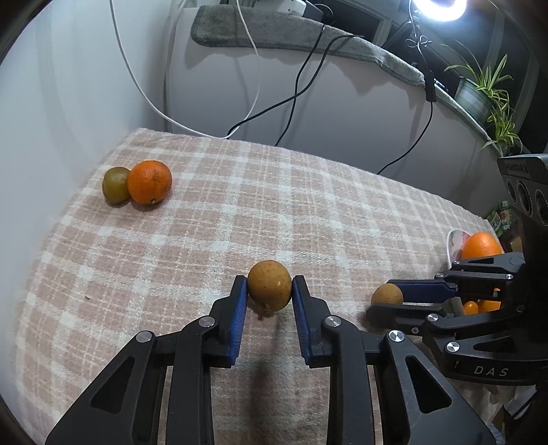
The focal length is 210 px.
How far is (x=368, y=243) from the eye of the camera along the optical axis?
0.602 feet

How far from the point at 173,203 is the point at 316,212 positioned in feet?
0.42

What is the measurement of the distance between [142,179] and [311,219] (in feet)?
0.47

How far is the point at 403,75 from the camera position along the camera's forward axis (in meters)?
0.25

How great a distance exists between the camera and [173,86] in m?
0.29

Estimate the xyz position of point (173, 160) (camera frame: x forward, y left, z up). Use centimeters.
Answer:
(19.9, 10.2, 7.2)

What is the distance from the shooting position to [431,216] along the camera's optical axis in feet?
0.82

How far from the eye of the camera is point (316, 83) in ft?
0.99

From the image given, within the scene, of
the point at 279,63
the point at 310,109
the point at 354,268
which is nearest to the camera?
the point at 354,268

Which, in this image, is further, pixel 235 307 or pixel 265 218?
pixel 265 218

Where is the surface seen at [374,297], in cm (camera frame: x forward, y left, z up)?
(13.1, -7.5, -4.9)

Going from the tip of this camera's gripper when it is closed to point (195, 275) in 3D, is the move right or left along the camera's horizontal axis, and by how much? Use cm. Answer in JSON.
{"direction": "left", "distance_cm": 4.9}

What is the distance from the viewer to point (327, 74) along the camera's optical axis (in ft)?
0.94

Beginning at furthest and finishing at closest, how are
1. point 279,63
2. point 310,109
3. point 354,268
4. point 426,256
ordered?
point 310,109, point 279,63, point 426,256, point 354,268

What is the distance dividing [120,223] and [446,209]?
47.0cm

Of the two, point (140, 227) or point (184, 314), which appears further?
point (140, 227)

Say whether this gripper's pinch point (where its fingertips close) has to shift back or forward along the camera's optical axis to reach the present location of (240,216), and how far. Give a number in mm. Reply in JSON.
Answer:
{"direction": "forward", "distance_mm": 40}

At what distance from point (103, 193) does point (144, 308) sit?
10.8 cm

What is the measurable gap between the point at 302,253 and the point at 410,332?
0.322ft

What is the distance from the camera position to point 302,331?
3.05 inches

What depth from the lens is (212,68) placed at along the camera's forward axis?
0.28 meters

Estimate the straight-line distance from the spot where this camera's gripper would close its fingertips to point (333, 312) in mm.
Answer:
50

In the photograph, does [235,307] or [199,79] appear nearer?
[235,307]

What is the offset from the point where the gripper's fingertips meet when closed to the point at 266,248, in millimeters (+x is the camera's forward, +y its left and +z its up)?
(26, 2, 20)

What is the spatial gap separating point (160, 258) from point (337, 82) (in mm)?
382

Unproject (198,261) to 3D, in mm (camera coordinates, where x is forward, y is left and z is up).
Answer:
(137, 48, -23)

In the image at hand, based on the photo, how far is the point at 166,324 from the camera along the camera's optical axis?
104 millimetres
